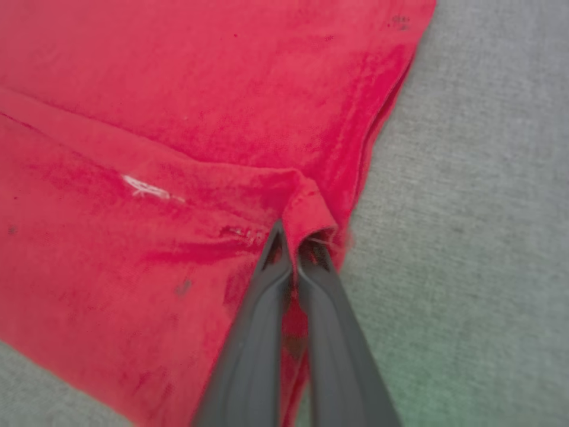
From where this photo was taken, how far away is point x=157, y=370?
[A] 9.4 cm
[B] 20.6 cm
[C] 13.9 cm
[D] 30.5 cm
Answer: [A]
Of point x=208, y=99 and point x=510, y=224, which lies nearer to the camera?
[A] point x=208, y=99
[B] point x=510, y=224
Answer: [B]
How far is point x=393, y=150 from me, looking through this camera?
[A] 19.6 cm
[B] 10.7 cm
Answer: [B]
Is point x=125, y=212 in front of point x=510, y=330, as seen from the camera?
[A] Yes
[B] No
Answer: [B]
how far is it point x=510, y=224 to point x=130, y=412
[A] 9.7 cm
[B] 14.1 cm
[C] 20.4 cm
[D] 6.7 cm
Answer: [B]
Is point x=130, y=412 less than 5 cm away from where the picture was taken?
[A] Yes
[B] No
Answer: [B]
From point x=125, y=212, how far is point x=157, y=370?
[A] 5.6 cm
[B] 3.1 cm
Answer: [A]
